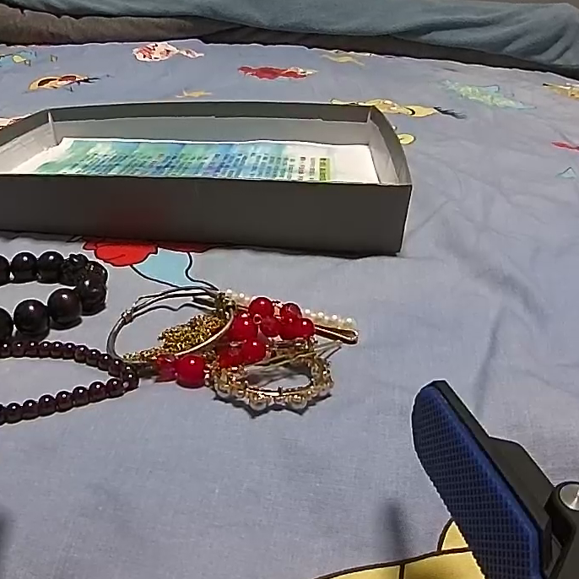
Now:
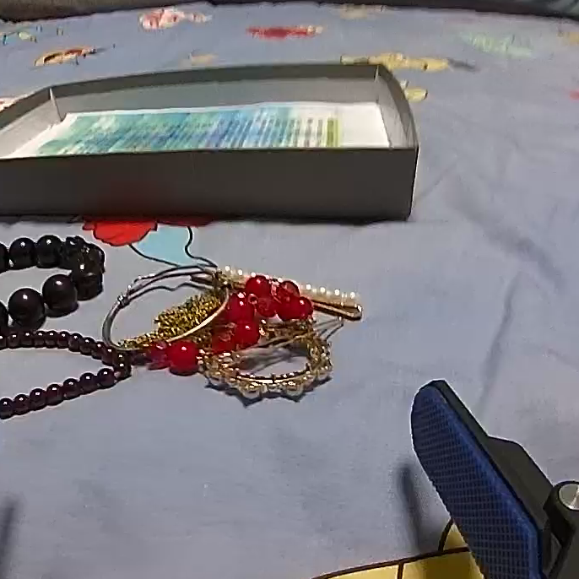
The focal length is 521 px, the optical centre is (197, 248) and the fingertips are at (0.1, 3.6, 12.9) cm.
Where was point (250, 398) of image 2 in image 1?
[257, 409]
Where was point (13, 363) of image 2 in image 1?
[18, 370]
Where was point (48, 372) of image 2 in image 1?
[54, 381]
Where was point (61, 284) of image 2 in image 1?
[67, 297]
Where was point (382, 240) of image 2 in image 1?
[375, 272]
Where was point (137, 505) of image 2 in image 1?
[149, 507]
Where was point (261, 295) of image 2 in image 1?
[265, 316]
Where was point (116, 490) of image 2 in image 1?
[128, 493]
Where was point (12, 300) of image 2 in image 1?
[18, 311]
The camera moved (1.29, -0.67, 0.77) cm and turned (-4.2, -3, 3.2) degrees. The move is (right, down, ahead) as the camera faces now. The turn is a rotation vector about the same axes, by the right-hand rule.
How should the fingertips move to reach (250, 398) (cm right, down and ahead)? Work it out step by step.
Match in image 1: (257, 409)
Lens distortion: small
Without the rotation = (257, 409) rotated by (4.2, 3, -3.2) degrees = (291, 365)
Disparity in x = 291 - 250 = 41 px
Pixels from centre = 291 - 197 = 94 px
Depth = (focal length × move right - pixels from centre × move ahead) / disparity = (521 × 1.29 - 94 × 0.77) / 41 = (672.09 - 72.38) / 41 = 599.71 / 41 = 14.6 cm
Right of the camera = (x - centre x) × depth / focal length = (250 - 197) × 14.6 / 521 = 1.5 cm
Down from the camera = (y - centre y) × depth / focal length = (398 - 248) × 14.6 / 521 = 4.2 cm
Offset = (right, down, depth) - fingertips = (1.5, 4.2, 14.6) - (0.1, 3.6, 12.9) = (1.4, 0.6, 1.7) cm
Between the fingers? maybe
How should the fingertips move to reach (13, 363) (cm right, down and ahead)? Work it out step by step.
Match in image 1: (18, 370)
Lens distortion: large, but it mostly cancels out here
Without the rotation = (18, 370) rotated by (4.2, 3, -3.2) degrees = (56, 337)
Disparity in x = 56 - 13 = 43 px
Pixels from centre = 56 - 197 = -141 px
Depth = (focal length × move right - pixels from centre × move ahead) / disparity = (521 × 1.29 - (-141) × 0.77) / 43 = (672.09 - (-108.57)) / 43 = 780.66 / 43 = 18.2 cm
Right of the camera ≈ -6.8 cm
Down from the camera ≈ 4.3 cm
Offset = (right, down, depth) - fingertips = (-6.8, 4.3, 18.2) - (0.1, 3.6, 12.9) = (-6.9, 0.7, 5.3) cm
Between the fingers? no
